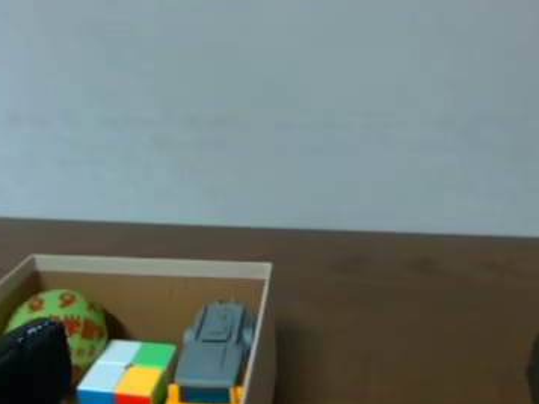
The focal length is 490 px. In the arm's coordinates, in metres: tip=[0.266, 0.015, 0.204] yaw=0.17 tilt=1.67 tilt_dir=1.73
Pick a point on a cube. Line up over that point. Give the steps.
Cube: at (142, 385)
Spot straight below the gripper: below the picture
Gap right in the picture: about -0.106 m
Gap up in the picture: about 0.169 m
Picture right, in the arm's axes = (cos(yaw), sin(yaw)) = (cos(0.17), sin(0.17)) = (0.986, 0.169)
Picture up, in the arm's axes = (-sin(yaw), cos(yaw)) = (-0.169, 0.986)
Move = gap right * picture right + gap up * picture up = -0.106 * (0.986, 0.169) + 0.169 * (-0.169, 0.986) = (-0.133, 0.149) m
New position = tip + move = (0.266, 0.015) + (-0.133, 0.149) = (0.133, 0.164) m
Length of the move = sqrt((-0.133)^2 + 0.149^2) = 0.200 m
Already lined up (within 0.02 m)? 0.200 >= 0.02, so no
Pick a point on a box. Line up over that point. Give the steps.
Box: at (150, 291)
Spot straight below the gripper: below the picture
Gap right in the picture: about -0.118 m
Gap up in the picture: about 0.242 m
Picture right, in the arm's axes = (cos(yaw), sin(yaw)) = (cos(0.17), sin(0.17)) = (0.986, 0.169)
Picture up, in the arm's axes = (-sin(yaw), cos(yaw)) = (-0.169, 0.986)
Move = gap right * picture right + gap up * picture up = -0.118 * (0.986, 0.169) + 0.242 * (-0.169, 0.986) = (-0.157, 0.219) m
New position = tip + move = (0.266, 0.015) + (-0.157, 0.219) = (0.109, 0.234) m
Length of the move = sqrt((-0.157)^2 + 0.219^2) = 0.269 m
Already lined up (within 0.02 m)? 0.269 >= 0.02, so no
